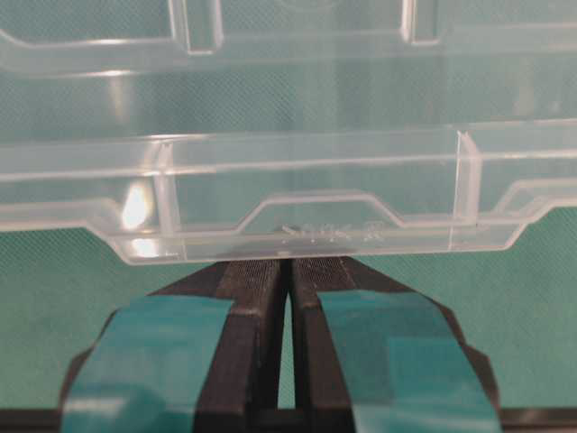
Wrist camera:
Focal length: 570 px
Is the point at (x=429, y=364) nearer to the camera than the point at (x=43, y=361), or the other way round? The point at (x=429, y=364)
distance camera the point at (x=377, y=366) 7.2 centimetres
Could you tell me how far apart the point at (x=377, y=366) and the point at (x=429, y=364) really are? 0.6 centimetres
